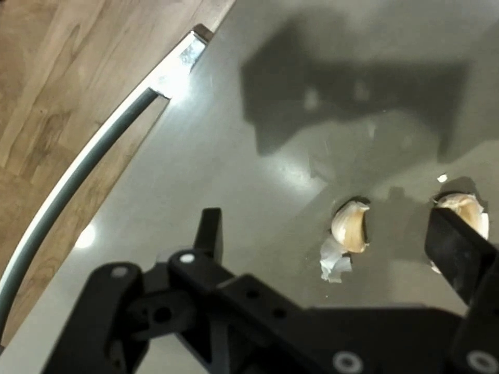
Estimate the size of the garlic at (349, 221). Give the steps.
Actual span ~ 2.9 cm
Edges: (348, 250), (350, 201)
Span in the image = sqrt((350 - 348)**2 + (250 - 201)**2) = 49 px
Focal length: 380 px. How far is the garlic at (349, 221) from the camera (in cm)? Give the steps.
Depth = focal length * actual span / span in the image = 380 * 2.9 / 49 = 22.5 cm
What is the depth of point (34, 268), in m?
1.573
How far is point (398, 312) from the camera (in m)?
0.095
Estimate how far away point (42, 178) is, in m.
1.346
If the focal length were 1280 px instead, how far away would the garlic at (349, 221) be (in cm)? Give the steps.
Depth = focal length * actual span / span in the image = 1280 * 2.9 / 49 = 75.8 cm
